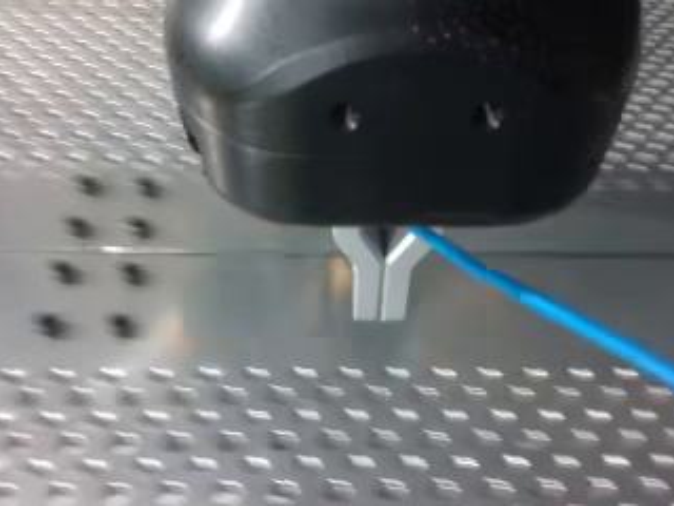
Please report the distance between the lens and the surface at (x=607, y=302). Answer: Around 31 centimetres.
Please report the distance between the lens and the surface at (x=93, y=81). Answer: Around 41 centimetres.
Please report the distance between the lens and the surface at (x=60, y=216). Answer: Around 33 centimetres.
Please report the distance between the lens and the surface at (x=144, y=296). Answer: Around 29 centimetres.
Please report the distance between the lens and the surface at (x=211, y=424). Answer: Around 25 centimetres.
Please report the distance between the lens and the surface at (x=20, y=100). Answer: Around 39 centimetres.
